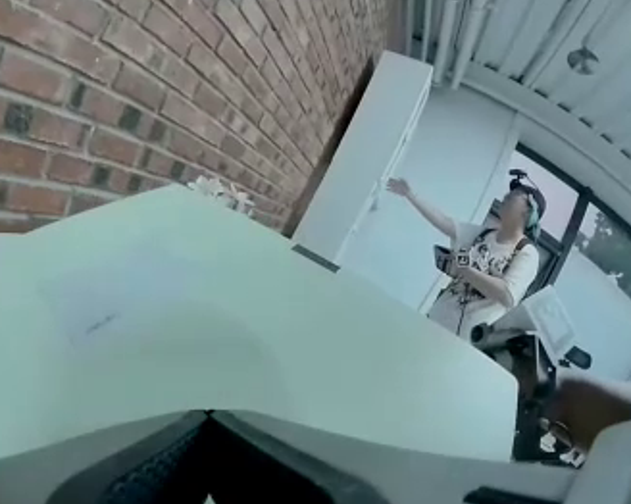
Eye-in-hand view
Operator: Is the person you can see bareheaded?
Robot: No, something is worn on the head.
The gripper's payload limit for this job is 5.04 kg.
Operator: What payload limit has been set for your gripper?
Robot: 5.04 kg
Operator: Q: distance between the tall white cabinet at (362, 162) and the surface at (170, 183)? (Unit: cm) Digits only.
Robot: 105.7
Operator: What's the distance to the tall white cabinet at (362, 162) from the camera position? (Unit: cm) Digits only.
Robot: 144.8
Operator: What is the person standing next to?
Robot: The person is standing next to a tall white cabinet, with one arm reaching toward it.
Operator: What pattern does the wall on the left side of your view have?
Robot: It has a pattern of reddish-brown bricks separated by pale mortar lines.
